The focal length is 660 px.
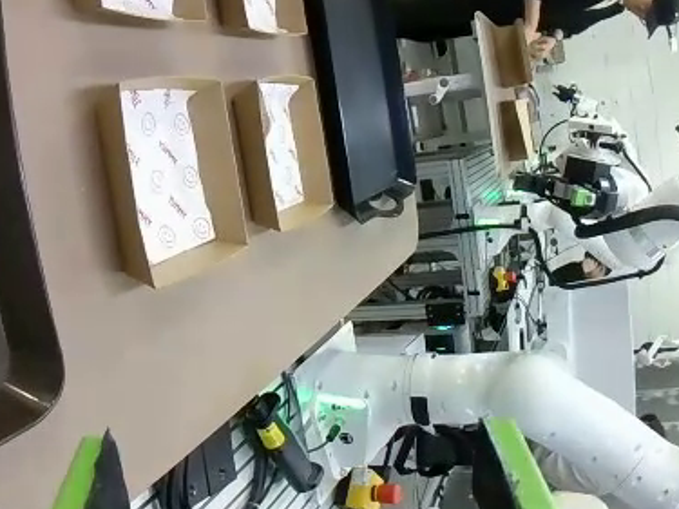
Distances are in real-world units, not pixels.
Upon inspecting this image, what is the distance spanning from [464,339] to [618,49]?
239.4 cm

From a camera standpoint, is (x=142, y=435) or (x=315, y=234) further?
(x=315, y=234)

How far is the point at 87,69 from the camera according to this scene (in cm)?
42.7

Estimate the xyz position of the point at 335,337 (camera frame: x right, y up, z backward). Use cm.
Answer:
(-0.6, -14.1, -110.5)

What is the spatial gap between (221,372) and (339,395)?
1.561 ft

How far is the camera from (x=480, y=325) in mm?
2808

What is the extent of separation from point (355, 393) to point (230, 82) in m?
0.561

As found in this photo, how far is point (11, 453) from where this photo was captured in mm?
340

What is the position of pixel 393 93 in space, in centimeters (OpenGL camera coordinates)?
(8.4, 24.6, -98.3)

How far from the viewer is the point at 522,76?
239.2 centimetres

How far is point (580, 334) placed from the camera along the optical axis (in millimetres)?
2621

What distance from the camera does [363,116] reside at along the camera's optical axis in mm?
881

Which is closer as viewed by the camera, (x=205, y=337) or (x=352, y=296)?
(x=205, y=337)

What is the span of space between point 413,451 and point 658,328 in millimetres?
2029

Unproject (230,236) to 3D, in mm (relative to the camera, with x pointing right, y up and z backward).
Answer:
(-92, 15, -550)

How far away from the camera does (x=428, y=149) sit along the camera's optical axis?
2798mm

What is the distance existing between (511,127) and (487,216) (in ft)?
1.195

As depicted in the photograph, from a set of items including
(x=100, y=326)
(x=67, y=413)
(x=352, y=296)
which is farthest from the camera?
(x=352, y=296)

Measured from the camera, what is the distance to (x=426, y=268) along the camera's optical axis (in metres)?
2.654

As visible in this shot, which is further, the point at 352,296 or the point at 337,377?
the point at 337,377

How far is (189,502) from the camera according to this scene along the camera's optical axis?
70.2 centimetres

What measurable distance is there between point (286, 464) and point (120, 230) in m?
0.540

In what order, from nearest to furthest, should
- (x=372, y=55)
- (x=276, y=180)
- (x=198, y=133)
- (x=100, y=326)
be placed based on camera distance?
(x=100, y=326) < (x=198, y=133) < (x=276, y=180) < (x=372, y=55)
